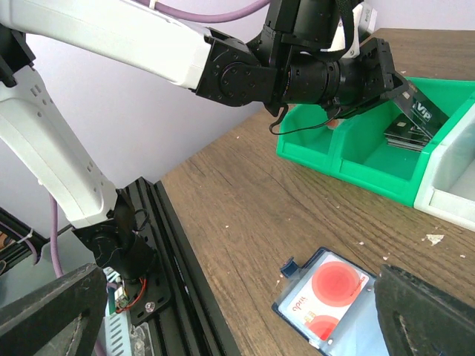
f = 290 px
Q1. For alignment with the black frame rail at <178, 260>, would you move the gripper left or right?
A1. left

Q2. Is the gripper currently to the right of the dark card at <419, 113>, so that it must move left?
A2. no

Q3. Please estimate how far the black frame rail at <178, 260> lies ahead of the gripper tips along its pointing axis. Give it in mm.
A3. around 303 mm

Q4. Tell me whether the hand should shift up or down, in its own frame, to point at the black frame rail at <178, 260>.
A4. down

